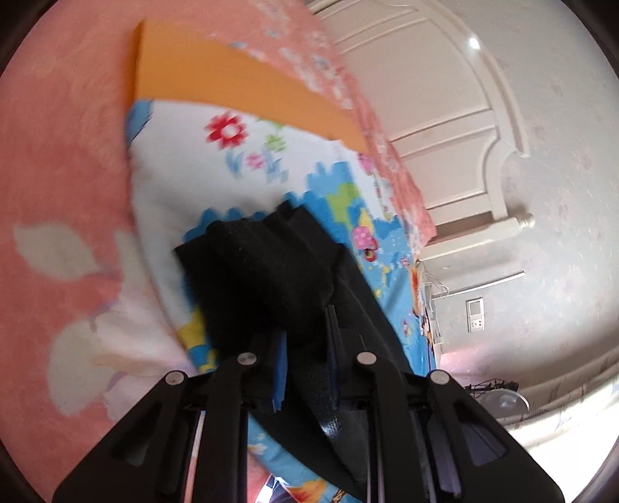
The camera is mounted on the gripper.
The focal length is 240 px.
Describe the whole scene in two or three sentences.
A black gripper is at a piece of black cloth lying on a bed. Under the cloth is a colorful printed fabric with an orange border, spread over a coral sheet with a floral pattern. A white headboard stands behind the bed, and there is an outlet on the pale wall.
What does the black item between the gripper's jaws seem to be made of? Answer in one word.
Fabric
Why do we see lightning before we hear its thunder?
Light travels much faster through air than sound does.
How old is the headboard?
I can't tell the headboard's age from a photo.
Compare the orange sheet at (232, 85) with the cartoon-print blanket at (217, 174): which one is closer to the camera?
the cartoon-print blanket
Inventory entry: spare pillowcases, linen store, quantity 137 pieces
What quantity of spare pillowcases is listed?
137 pieces
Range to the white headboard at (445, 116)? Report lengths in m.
about 0.726m
